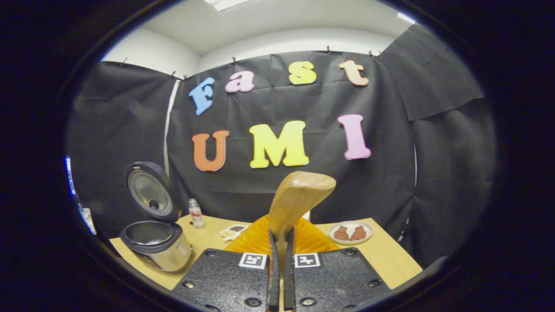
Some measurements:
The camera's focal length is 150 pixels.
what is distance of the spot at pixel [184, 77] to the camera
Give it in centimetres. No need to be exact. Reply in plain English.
The camera depth at the spot at pixel [184, 77] is 113 cm.

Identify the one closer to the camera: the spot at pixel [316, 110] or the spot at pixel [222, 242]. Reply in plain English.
In this photo, of the spot at pixel [316, 110] and the spot at pixel [222, 242], the one closer to the camera is the spot at pixel [222, 242].

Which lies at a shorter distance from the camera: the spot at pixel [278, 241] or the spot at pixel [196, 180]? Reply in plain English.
Of the spot at pixel [278, 241] and the spot at pixel [196, 180], the one in front from the camera's view is the spot at pixel [278, 241].

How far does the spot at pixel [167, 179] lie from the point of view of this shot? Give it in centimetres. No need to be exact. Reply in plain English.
Seen from the camera, the spot at pixel [167, 179] lies at a depth of 35 cm.

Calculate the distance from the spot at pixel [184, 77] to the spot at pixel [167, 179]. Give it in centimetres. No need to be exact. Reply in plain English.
In the real scene, the spot at pixel [184, 77] and the spot at pixel [167, 179] are separated by 150 cm, point to point.

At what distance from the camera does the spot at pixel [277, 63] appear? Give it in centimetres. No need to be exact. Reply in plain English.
The distance from the camera to the spot at pixel [277, 63] comes out to 95 cm.

